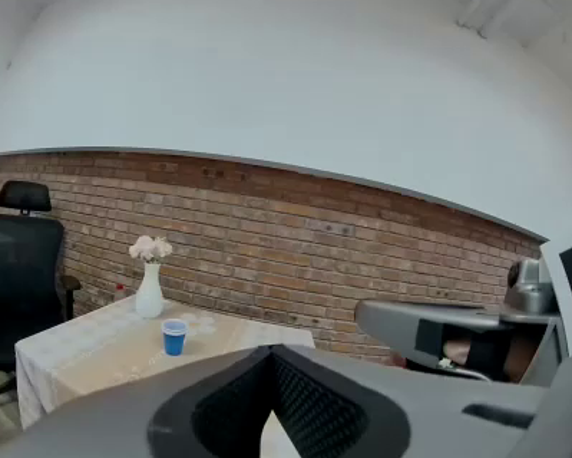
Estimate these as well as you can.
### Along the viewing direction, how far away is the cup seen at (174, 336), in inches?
19.3 in

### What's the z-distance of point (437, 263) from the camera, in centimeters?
106.4 cm

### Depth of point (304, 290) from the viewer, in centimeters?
102.8 cm

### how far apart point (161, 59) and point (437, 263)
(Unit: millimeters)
1834 mm

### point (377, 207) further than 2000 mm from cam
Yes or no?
No

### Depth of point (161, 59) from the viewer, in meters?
0.877 m

